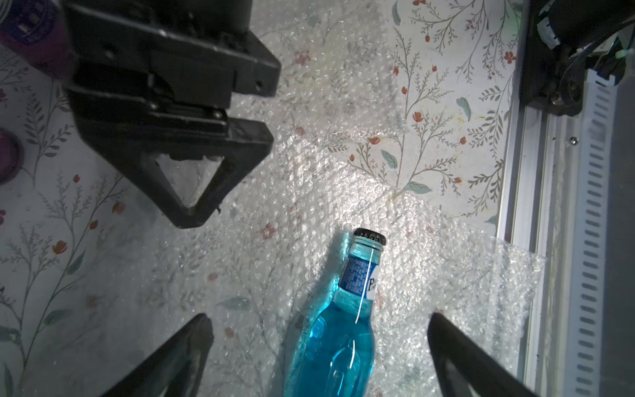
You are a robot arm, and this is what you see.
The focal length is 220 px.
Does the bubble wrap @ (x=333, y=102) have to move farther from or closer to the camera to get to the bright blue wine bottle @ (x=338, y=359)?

closer

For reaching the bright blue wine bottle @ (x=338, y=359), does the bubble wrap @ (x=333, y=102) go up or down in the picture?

down

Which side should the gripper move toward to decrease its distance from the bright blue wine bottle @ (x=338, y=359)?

right

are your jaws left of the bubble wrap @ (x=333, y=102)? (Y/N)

Y

